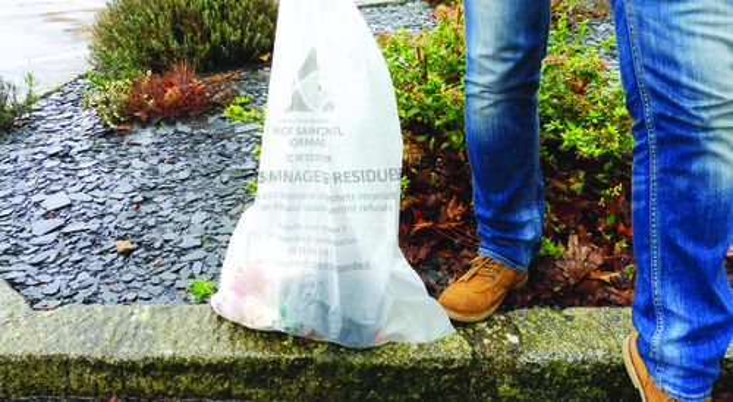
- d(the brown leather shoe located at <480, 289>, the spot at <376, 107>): 0.56 m
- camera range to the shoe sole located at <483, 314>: 1.79 m
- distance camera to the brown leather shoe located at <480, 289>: 1.80 m
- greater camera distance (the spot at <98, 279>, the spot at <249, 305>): the spot at <98, 279>
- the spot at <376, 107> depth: 1.65 m
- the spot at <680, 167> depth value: 1.39 m
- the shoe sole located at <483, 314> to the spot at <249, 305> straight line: 0.61 m
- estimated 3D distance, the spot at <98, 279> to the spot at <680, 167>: 1.68 m
